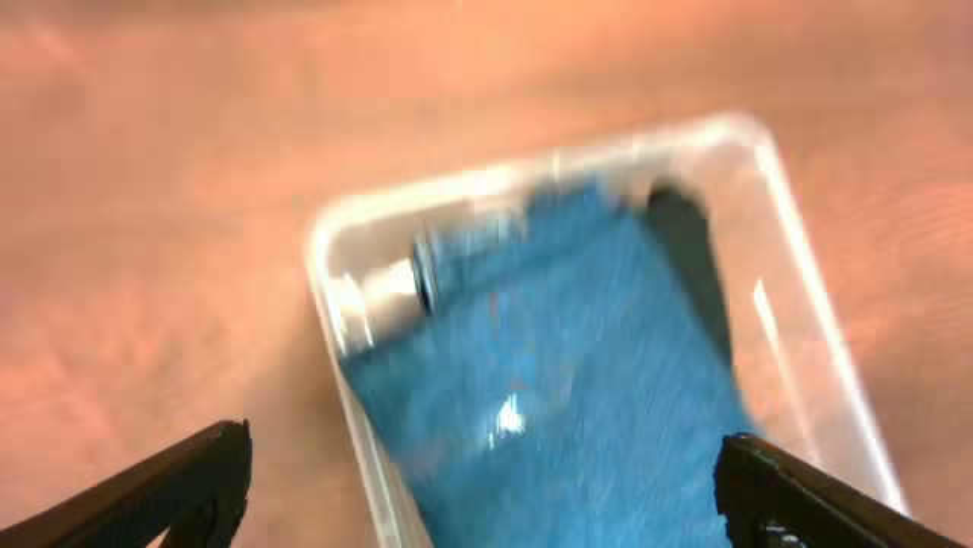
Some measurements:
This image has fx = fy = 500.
Query: After a vertical flip of this frame, where would the container seen at (715, 152) appear: right or left?
Result: right
Query: If this image were split down the middle into two tiles, which tile would lack the part of the container seen at (715, 152), left or right?
Result: left
